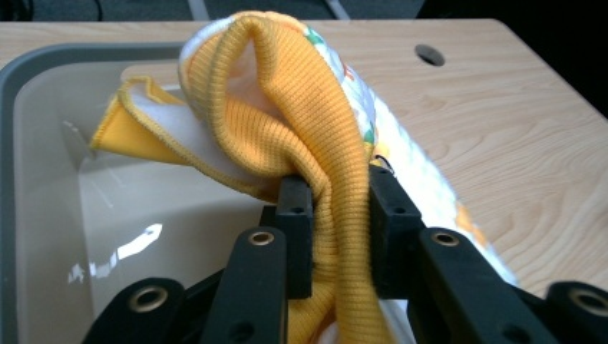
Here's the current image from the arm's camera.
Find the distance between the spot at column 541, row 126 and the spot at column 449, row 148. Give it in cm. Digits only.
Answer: 18.4
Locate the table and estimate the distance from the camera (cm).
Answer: column 504, row 129, 40.2 centimetres
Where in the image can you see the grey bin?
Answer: column 45, row 144
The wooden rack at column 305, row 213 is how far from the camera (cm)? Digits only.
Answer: not in view
